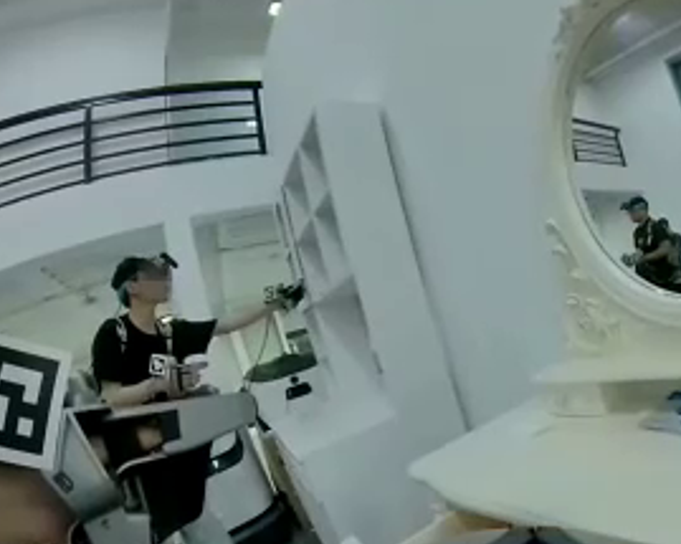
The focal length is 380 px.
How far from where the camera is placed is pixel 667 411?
0.445 meters

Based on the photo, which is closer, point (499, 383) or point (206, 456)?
point (206, 456)

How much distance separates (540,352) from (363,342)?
3.948ft

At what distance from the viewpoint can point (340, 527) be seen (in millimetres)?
1136

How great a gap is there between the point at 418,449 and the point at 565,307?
31.58 inches

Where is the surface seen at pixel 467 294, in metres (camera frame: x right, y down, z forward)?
(0.384, 0.067, 1.167)

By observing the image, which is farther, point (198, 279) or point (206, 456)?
point (198, 279)

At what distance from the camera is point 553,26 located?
70.5 cm

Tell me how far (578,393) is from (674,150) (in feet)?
1.640

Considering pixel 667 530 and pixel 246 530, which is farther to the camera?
pixel 246 530

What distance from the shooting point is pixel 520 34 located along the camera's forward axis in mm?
799

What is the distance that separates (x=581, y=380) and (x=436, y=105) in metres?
0.953

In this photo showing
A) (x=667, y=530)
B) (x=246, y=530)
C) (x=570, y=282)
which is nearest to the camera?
(x=667, y=530)

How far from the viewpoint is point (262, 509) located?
238.8 cm

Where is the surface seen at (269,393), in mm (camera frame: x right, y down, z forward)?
(-480, 750, 2555)

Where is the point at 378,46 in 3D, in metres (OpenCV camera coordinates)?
(0.087, -0.894, 1.516)

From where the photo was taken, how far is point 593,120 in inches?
25.25

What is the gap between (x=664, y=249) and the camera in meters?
0.520

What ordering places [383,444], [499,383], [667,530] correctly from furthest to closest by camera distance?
[383,444], [499,383], [667,530]

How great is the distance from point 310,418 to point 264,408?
0.874 m

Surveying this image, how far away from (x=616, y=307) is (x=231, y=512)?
2.570 metres

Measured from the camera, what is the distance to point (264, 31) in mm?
4314

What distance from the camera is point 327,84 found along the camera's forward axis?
2.125 meters
